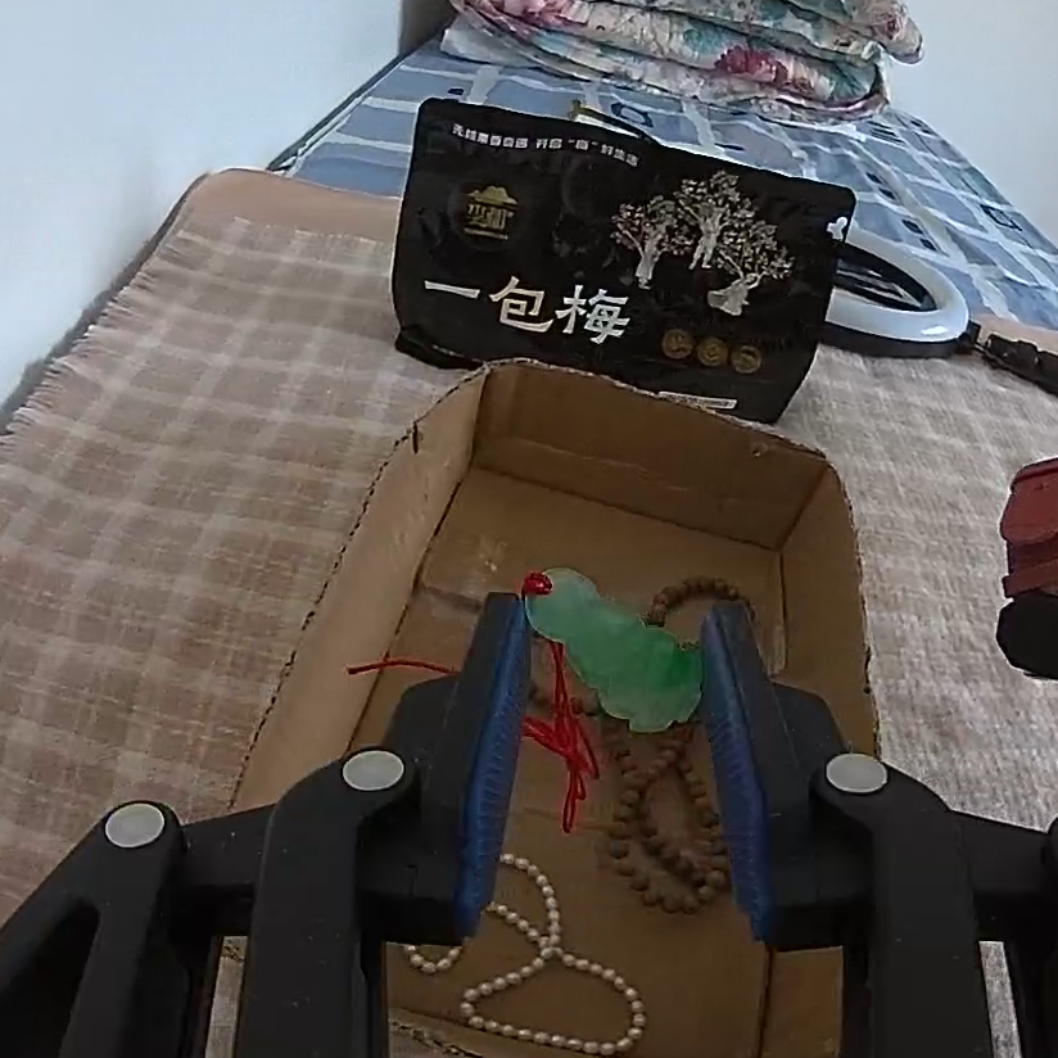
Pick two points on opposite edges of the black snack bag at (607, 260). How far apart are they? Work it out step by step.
Real size ~ 23.6 cm
Edge pixels: (398, 224), (829, 299)
Size in the image = sqrt((829 - 398)**2 + (299 - 224)**2) = 437 px
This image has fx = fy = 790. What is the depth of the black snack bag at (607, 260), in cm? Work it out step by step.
Depth = focal length * real size / size in the image = 790 * 23.6 / 437 = 42.7 cm
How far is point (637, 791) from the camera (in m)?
0.255
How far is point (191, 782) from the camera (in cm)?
22.0
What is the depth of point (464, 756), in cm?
7.9
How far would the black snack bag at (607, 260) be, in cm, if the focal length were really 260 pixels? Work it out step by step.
Depth = focal length * real size / size in the image = 260 * 23.6 / 437 = 14.0 cm
